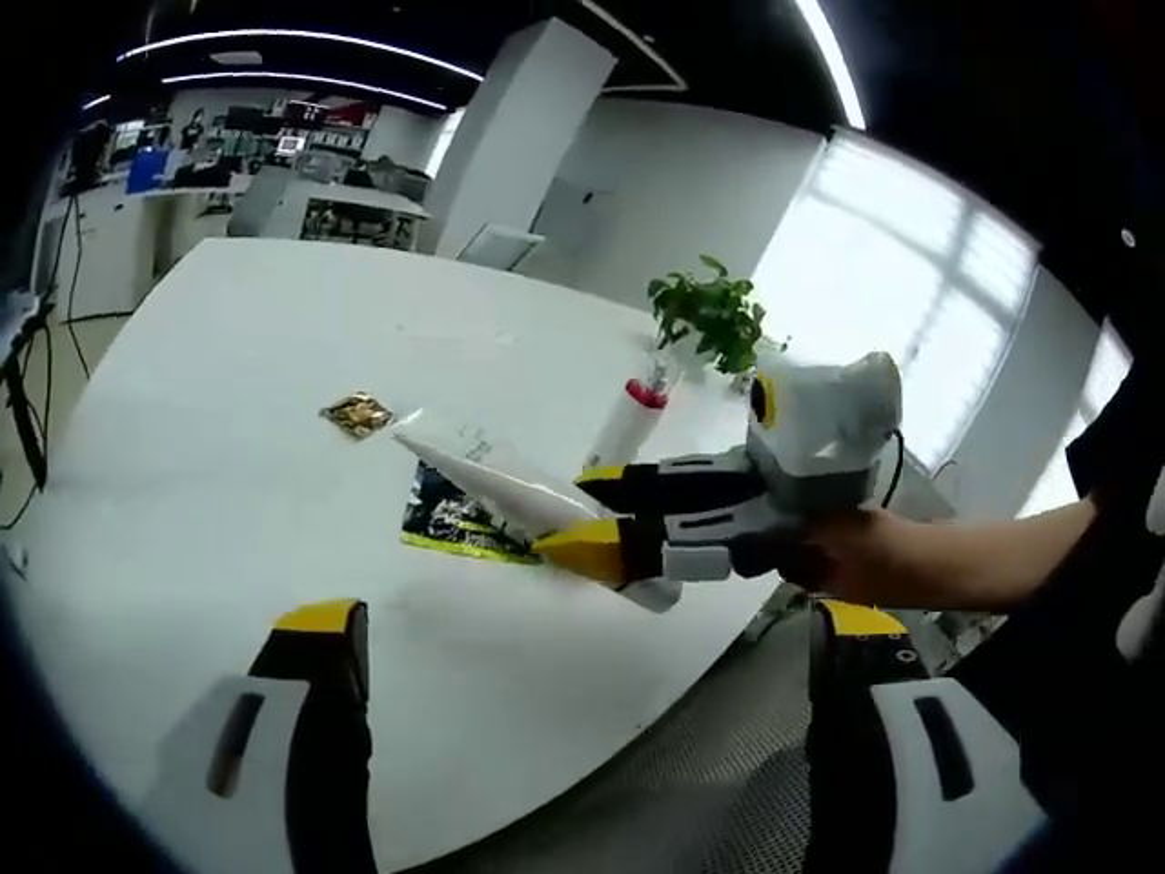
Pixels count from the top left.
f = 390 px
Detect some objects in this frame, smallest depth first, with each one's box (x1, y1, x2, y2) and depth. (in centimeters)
1. gold foil packet: [320, 391, 395, 441]; 34.7 cm
2. white bottle: [582, 362, 668, 470]; 36.7 cm
3. green potted plant: [648, 255, 765, 375]; 99.3 cm

